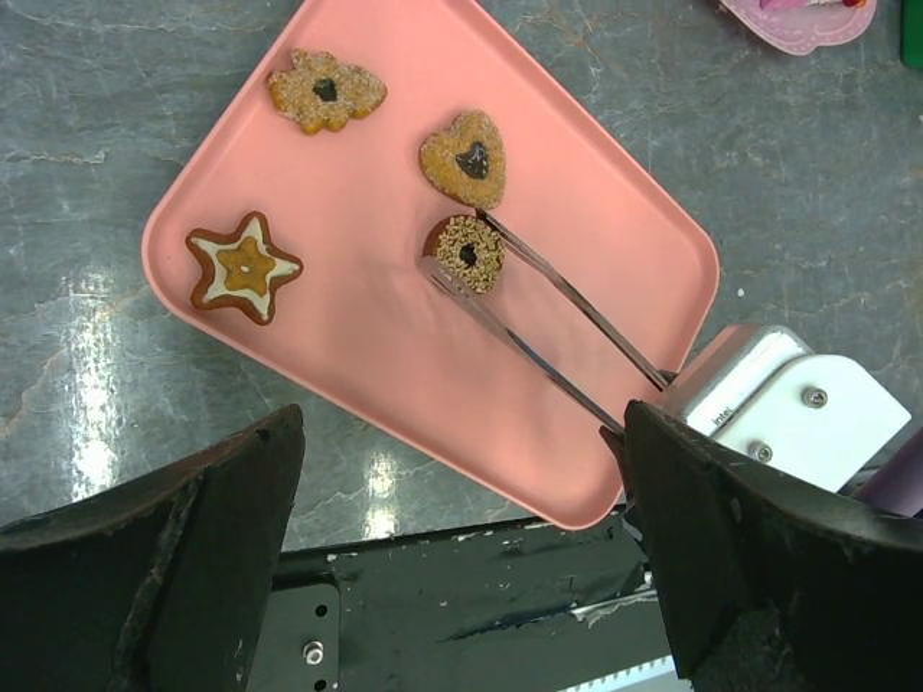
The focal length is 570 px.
From the camera's view, does putting your hand on the right side of the star cookie seen at <244, 268> and pushing move the star cookie seen at <244, 268> toward the heart cookie seen at <465, 156>?
no
Cropping away the upper part of the picture bit by bit, which of the heart cookie seen at <465, 156> or the star cookie seen at <244, 268> is the last to remain?
the star cookie
Rotate the picture 90 degrees clockwise. Does the star cookie seen at <244, 268> end up above or below the heart cookie seen at <465, 156>?
above
If a person described the sesame donut as being to the left of the flower cookie seen at <326, 91> here, did they get it right?
no
